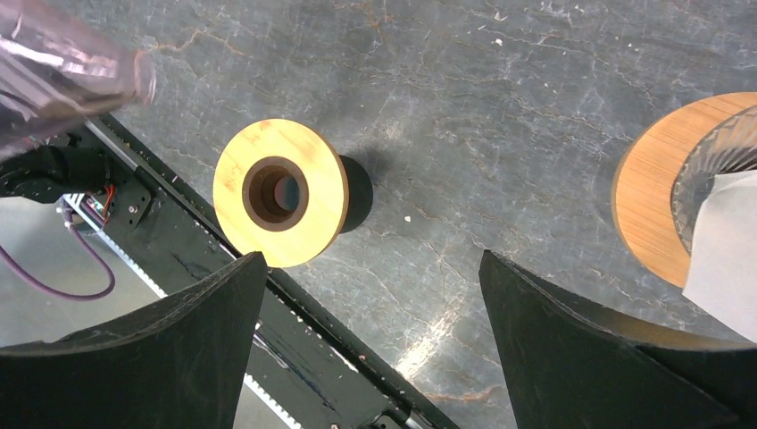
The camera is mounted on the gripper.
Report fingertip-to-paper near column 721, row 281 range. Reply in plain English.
Measured from the fingertips, the paper near column 721, row 281 is 0.145 metres away.

